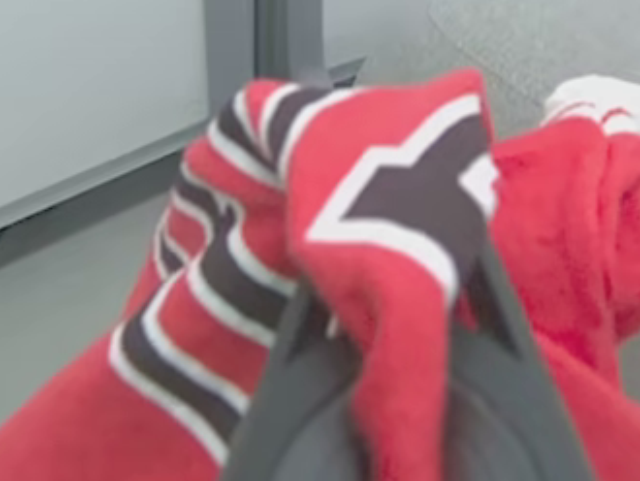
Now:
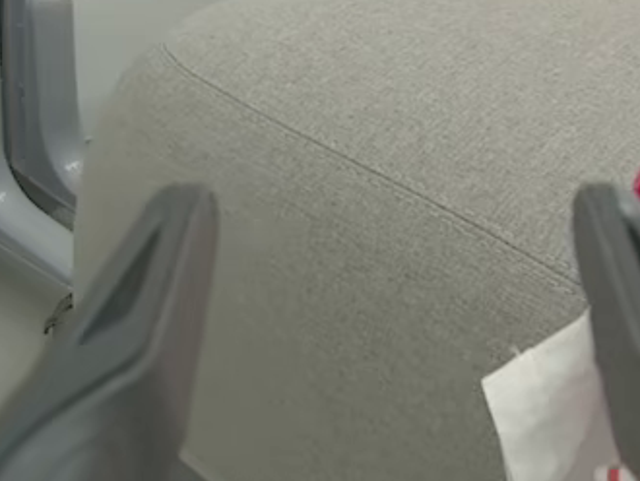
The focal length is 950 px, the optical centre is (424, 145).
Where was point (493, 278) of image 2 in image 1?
out of view
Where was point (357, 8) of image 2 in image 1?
out of view
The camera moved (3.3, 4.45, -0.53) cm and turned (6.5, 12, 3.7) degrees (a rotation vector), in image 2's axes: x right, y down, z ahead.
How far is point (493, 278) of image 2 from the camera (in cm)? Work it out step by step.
Match in image 1: out of view, so can't triangulate
Estimated depth ≈ 38.9 cm
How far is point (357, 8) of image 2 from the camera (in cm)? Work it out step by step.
Match in image 1: out of view, so can't triangulate
Estimated depth ≈ 53.4 cm
